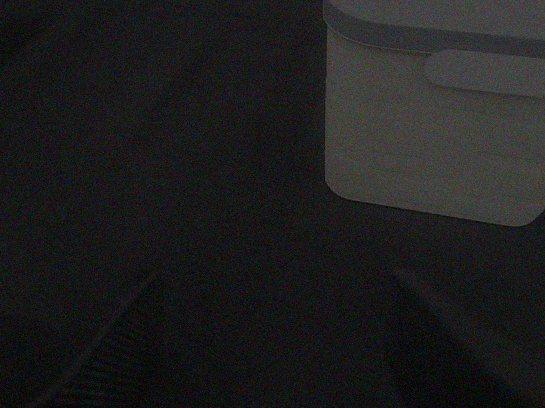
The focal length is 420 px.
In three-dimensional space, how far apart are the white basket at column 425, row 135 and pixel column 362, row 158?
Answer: ~6.0 centimeters
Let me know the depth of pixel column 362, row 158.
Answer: 38.9 centimeters or so.
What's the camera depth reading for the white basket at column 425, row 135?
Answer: Around 35.0 centimeters.
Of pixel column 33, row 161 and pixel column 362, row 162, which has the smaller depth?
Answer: Should be pixel column 362, row 162.
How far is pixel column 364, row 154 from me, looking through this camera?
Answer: 38.4 centimeters.
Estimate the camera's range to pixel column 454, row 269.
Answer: Looks like 39.7 centimeters.
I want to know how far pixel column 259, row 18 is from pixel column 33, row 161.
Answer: Around 40.5 centimeters, point to point.
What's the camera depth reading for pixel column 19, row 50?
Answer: Looks like 64.2 centimeters.
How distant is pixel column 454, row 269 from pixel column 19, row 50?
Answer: Roughly 66.2 centimeters in a straight line.
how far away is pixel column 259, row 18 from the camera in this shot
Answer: Around 69.5 centimeters.
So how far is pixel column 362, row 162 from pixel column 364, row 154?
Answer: It's about 1.2 centimeters.
